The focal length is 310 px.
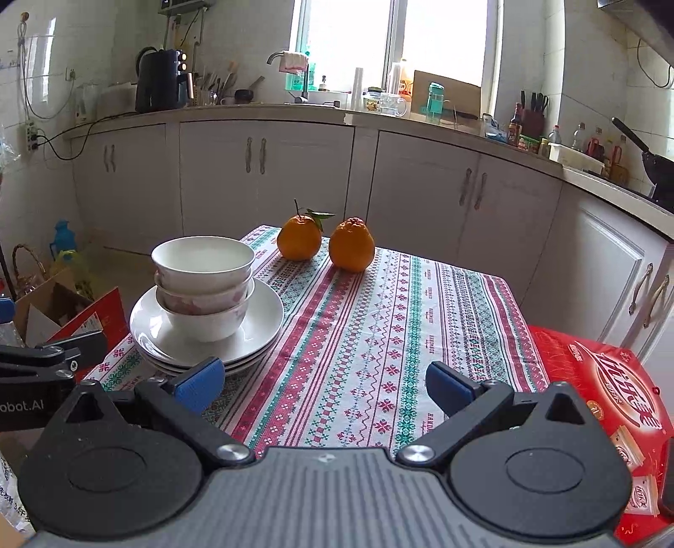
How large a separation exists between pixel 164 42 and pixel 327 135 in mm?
1328

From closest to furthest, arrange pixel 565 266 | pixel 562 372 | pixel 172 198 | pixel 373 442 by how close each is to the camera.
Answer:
1. pixel 373 442
2. pixel 562 372
3. pixel 565 266
4. pixel 172 198

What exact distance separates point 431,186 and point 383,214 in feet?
0.716

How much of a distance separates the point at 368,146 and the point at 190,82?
2.823ft

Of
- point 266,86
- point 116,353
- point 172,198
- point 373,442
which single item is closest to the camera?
point 373,442

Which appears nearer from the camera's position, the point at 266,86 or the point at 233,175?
the point at 233,175

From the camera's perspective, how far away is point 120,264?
150.9cm

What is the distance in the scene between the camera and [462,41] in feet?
3.804

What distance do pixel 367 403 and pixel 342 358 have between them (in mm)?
72

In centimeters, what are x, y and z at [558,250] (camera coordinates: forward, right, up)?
(94.6, 87.9, 14.9)

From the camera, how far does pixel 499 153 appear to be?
0.916m

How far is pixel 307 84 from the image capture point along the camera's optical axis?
1269 mm

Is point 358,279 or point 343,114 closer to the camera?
point 358,279

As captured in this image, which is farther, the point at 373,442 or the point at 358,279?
the point at 358,279

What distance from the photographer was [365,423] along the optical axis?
288mm

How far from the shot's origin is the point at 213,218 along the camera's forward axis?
1.296 m

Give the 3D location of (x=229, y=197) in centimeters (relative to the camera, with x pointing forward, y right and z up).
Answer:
(123.3, -40.4, 38.6)

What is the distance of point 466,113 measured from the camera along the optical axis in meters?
1.227

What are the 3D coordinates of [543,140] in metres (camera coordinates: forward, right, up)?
(1.052, 0.985, 0.677)

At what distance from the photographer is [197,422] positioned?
6.9cm

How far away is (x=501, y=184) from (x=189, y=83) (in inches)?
54.01

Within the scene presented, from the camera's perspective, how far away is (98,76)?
1178 millimetres

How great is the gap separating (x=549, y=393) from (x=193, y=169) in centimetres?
139.6
